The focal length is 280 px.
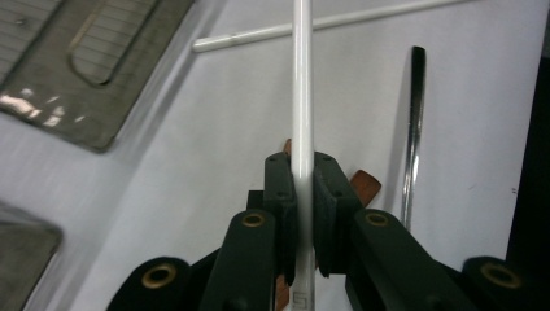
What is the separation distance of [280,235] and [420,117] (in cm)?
14.3

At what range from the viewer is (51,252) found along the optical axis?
0.549 ft

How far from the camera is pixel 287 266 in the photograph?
0.253ft

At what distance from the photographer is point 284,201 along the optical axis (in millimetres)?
77

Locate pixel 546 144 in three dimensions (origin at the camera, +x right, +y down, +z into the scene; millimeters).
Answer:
(161, -7, 165)

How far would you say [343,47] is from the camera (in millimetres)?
198

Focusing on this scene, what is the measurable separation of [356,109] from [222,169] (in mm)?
94

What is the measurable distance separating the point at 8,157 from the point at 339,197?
0.774ft

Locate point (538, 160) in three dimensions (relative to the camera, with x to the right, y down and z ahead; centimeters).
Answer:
(15.4, 0.2, 16.3)

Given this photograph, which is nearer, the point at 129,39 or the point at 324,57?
the point at 129,39

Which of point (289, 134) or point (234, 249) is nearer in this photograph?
point (234, 249)

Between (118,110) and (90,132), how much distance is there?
23 millimetres

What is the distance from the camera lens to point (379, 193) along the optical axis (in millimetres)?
165

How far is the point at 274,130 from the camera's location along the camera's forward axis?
0.602ft

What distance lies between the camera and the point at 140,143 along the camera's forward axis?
18.9cm

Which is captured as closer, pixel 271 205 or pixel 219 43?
pixel 271 205

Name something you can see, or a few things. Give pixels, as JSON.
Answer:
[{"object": "thin white stick", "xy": [301, 97]}]

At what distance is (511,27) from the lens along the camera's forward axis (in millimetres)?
191
